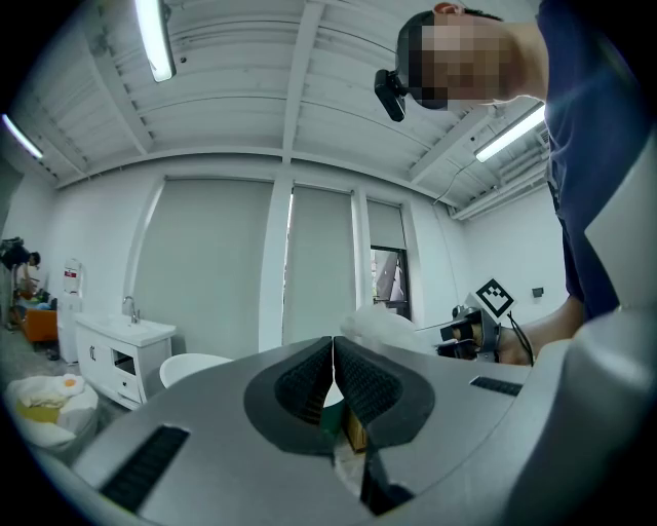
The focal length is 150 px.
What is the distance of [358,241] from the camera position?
1.798m

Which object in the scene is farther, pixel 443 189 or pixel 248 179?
pixel 443 189

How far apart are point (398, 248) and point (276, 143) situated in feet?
6.796

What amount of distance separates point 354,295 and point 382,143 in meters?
1.850

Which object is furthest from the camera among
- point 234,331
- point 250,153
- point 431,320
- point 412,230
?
point 412,230

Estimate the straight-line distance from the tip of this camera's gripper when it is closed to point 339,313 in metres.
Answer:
1.624

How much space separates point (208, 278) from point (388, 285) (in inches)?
86.57

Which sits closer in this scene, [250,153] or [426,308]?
[250,153]

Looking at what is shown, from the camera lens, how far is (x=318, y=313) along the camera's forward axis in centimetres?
157.7

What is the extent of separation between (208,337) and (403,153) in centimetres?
304.6

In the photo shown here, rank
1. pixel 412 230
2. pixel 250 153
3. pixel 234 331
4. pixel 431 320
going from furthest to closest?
pixel 412 230
pixel 431 320
pixel 250 153
pixel 234 331

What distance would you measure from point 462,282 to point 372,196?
2.060 m

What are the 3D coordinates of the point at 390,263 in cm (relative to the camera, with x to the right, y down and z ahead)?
(88.7, 2.3, 216.4)

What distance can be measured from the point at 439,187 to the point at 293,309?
9.341 feet

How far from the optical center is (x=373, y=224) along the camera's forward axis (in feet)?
6.723

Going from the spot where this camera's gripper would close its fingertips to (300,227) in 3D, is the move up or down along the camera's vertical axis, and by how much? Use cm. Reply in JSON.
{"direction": "up", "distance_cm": 44.5}

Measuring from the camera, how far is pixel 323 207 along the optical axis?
186.3 centimetres

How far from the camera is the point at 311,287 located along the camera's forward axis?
5.306 ft

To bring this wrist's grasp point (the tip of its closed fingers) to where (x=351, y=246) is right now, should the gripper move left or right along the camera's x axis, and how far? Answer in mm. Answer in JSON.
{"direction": "right", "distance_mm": 260}

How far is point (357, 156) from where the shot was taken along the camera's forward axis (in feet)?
5.677

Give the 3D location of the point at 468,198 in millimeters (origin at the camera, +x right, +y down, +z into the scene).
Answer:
(2679, -1221, 2265)

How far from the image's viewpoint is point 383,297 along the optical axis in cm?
203.5

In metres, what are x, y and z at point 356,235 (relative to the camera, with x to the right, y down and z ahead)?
(0.329, -0.319, 1.850)

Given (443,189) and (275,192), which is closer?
(275,192)

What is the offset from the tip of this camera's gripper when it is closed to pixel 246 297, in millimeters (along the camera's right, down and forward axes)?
(-825, 297, 1293)

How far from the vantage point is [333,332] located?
1.580 metres

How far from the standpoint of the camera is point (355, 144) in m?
1.569
